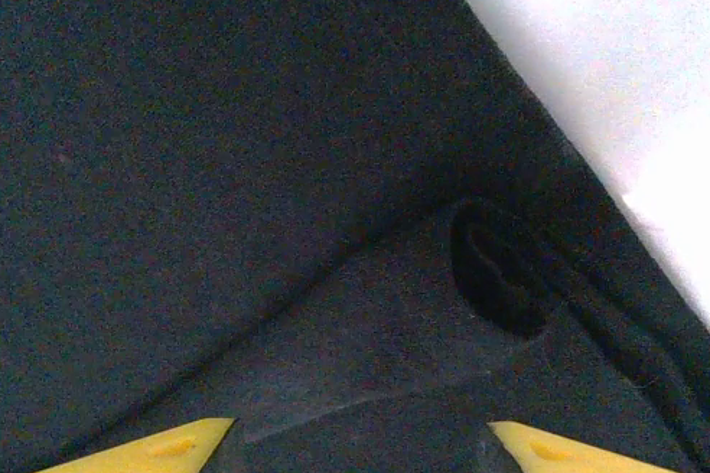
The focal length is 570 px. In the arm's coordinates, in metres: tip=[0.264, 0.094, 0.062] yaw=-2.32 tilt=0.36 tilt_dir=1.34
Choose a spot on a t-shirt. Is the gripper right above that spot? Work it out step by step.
T-shirt: pixel (156, 157)
Where the gripper would land: (421, 286)
Gap right in the image ≈ -0.067 m
Gap up in the image ≈ 0.018 m
Image right, in the arm's axes = (cos(yaw), sin(yaw)) = (cos(-2.32), sin(-2.32)) = (-0.681, -0.732)
Image up, in the arm's axes = (-sin(yaw), cos(yaw)) = (0.732, -0.681)
Move = gap right × image right + gap up × image up = -0.067 × (-0.681, -0.732) + 0.018 × (0.732, -0.681) = (0.059, 0.037) m
Target = tip + move = (0.264, 0.094) + (0.059, 0.037) = (0.323, 0.131) m
Distance to move = √(0.059² + 0.037²) = 0.070 m
Lined up (within 0.02 m)? 0.070 ≥ 0.02, so no
